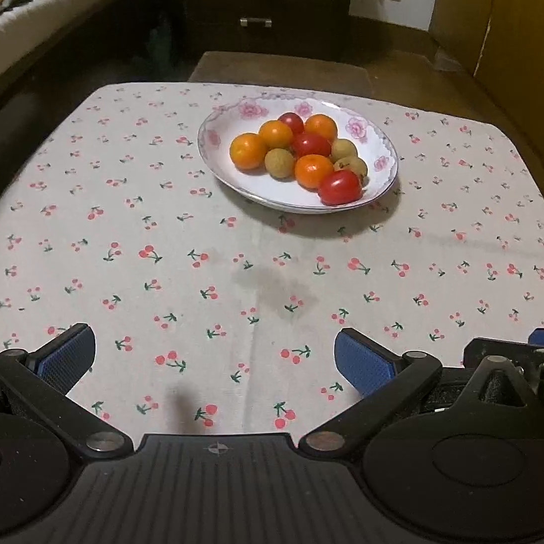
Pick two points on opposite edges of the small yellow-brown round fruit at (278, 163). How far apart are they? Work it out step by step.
Physical size ≈ 2.6 cm
Edge pixels: (264, 161), (293, 165)
Size in pixels = √((293 - 264)² + (165 - 161)²) = 29 px
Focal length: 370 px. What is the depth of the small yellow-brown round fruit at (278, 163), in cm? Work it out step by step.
Depth = focal length × physical size / size in pixels = 370 × 2.6 / 29 = 33.2 cm
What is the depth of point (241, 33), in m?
1.006
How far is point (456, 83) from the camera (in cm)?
105.0
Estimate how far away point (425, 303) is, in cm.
25.1
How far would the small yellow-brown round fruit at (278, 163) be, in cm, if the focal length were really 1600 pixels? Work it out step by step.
Depth = focal length × physical size / size in pixels = 1600 × 2.6 / 29 = 143.4 cm
